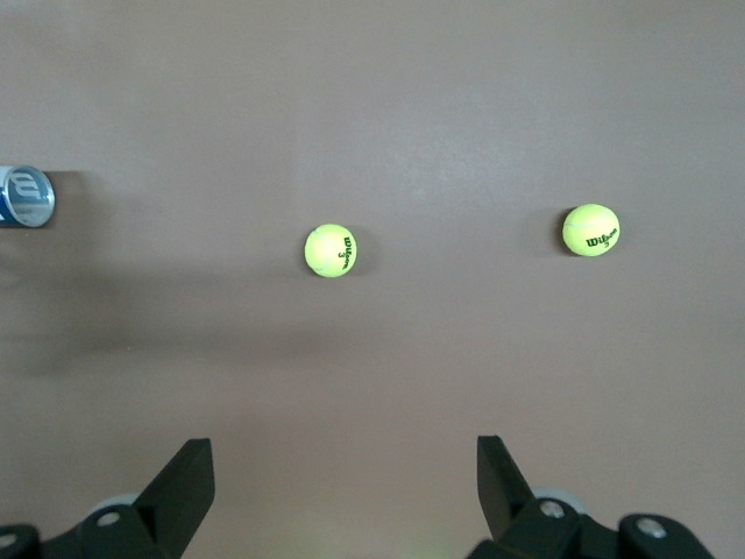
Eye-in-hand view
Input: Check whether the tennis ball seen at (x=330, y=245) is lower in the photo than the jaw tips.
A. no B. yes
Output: A
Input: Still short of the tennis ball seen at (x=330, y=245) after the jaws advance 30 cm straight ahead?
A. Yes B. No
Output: A
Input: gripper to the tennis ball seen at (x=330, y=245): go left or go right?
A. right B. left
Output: B
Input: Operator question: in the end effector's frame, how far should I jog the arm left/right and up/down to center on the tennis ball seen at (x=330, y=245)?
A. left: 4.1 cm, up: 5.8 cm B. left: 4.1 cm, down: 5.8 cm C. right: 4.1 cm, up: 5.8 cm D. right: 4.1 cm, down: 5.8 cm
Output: A
